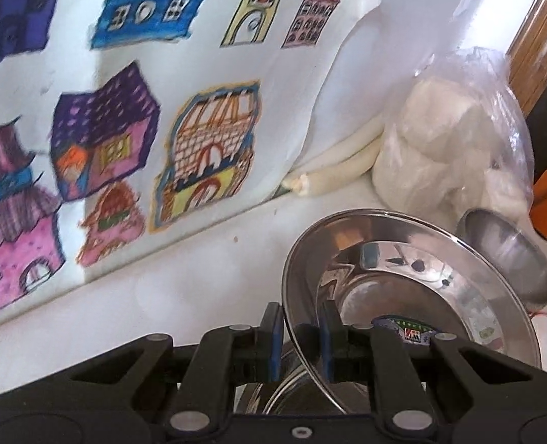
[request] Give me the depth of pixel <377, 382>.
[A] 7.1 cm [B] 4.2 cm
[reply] [A]
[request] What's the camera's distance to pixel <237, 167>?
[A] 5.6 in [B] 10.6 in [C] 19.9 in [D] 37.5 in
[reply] [B]
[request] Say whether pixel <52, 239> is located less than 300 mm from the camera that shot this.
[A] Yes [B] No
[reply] [A]
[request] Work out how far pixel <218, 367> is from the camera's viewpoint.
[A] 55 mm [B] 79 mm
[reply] [B]
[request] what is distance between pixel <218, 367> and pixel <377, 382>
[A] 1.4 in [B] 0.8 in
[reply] [A]
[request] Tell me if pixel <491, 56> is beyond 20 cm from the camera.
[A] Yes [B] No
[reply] [A]
